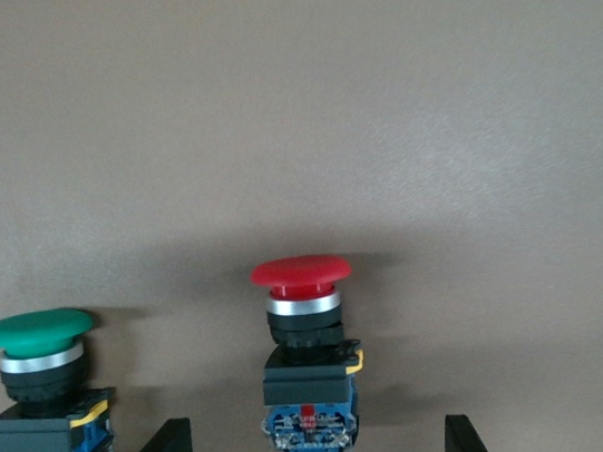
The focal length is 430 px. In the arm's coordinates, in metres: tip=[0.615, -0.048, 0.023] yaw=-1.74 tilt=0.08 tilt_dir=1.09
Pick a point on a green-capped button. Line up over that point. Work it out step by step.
Green-capped button: at (39, 399)
Going straight down, the gripper lands at: (321, 415)
Offset right in the image ≈ -0.118 m
Offset up in the image ≈ 0.005 m
Image right, in the arm's axes = (cos(yaw), sin(yaw)) = (cos(-1.74), sin(-1.74)) = (-0.168, -0.986)
Image up, in the arm's axes = (-sin(yaw), cos(yaw)) = (0.986, -0.168)
Move = offset right × image right + offset up × image up = -0.118 × (-0.168, -0.986) + 0.005 × (0.986, -0.168) = (0.025, 0.116) m
Goal = tip + move = (0.615, -0.048) + (0.025, 0.116) = (0.640, 0.068) m
Distance to move = √(0.025² + 0.116²) = 0.119 m
Lined up before moving (within 0.02 m)? 0.119 ≥ 0.02, so no
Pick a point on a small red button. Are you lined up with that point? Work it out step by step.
Small red button: at (302, 357)
Going straight down, the gripper lands at: (321, 415)
Offset right in the image ≈ -0.008 m
Offset up in the image ≈ 0.022 m
Image right, in the arm's axes = (cos(yaw), sin(yaw)) = (cos(-1.74), sin(-1.74)) = (-0.168, -0.986)
Image up, in the arm's axes = (-sin(yaw), cos(yaw)) = (0.986, -0.168)
Move = offset right × image right + offset up × image up = -0.008 × (-0.168, -0.986) + 0.022 × (0.986, -0.168) = (0.023, 0.004) m
Goal = tip + move = (0.615, -0.048) + (0.023, 0.004) = (0.638, -0.044) m
Distance to move = √(0.023² + 0.004²) = 0.023 m
Lined up (within 0.02 m)? 0.023 ≥ 0.02, so no
